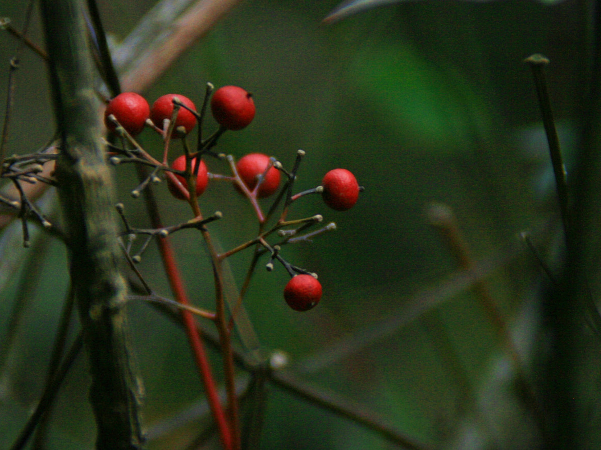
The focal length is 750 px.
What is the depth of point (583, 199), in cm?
10.6
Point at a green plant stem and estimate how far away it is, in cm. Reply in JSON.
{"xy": [550, 131], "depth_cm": 12.7}
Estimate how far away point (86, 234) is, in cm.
10.8
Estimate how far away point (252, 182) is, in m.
0.169
